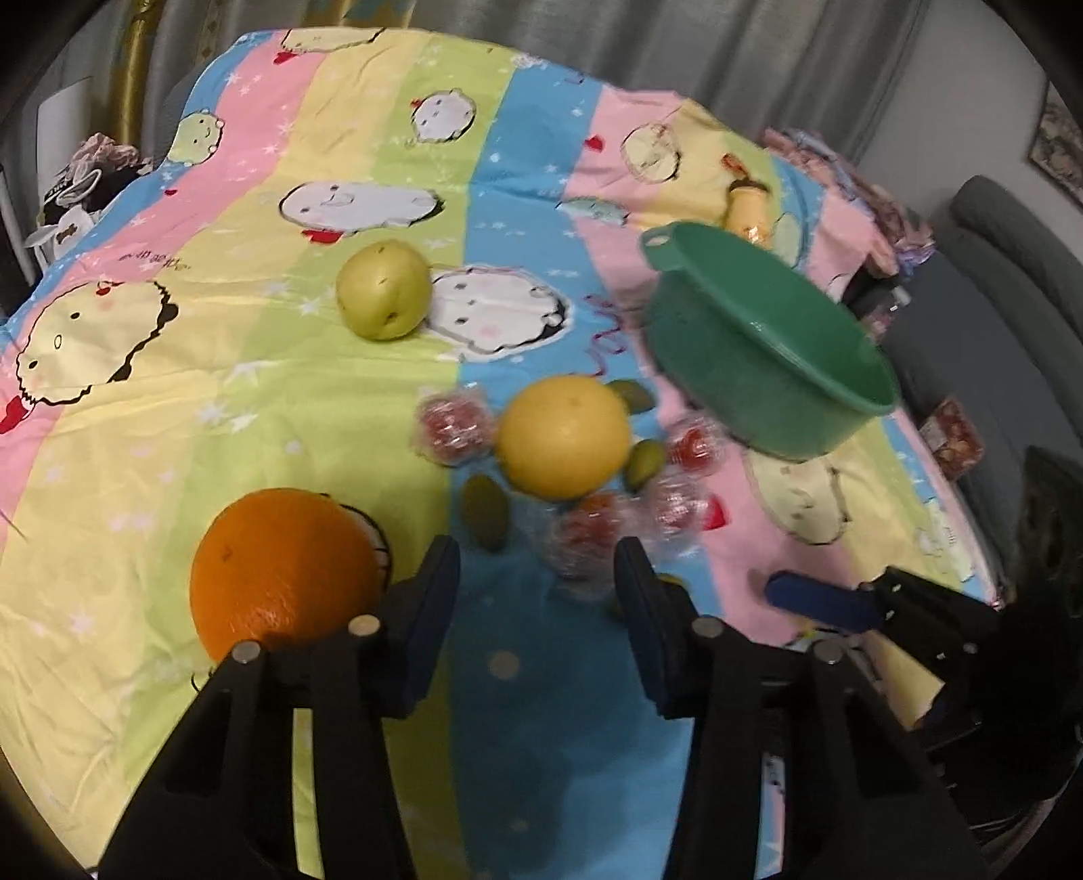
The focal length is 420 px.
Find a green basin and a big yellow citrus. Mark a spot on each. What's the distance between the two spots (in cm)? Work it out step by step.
Green basin: at (742, 334), depth ≈ 19.0 cm
Big yellow citrus: at (562, 432), depth ≈ 15.5 cm
Offset across the image ≈ 10.8 cm
Depth offset = 19.0 − 15.5 = 3.5 cm
Distance = √(offset across the image² + depth offset²) = √(10.8² + 3.5²) = 11.4 cm
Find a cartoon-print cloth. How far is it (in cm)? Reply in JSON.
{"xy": [453, 135], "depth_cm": 39.5}
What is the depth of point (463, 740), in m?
0.106
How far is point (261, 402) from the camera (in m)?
0.161
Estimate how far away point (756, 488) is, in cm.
22.2
